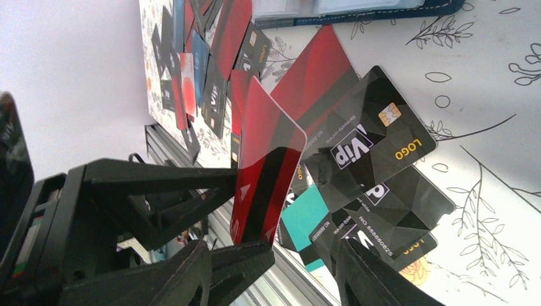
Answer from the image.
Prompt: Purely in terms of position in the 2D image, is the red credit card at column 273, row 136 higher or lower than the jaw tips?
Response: higher

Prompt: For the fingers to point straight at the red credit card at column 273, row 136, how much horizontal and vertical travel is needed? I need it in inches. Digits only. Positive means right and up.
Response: -0.1, 1.2

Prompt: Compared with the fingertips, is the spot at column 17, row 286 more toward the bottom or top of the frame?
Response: bottom

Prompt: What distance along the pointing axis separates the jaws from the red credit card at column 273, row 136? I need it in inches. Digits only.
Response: 1.2

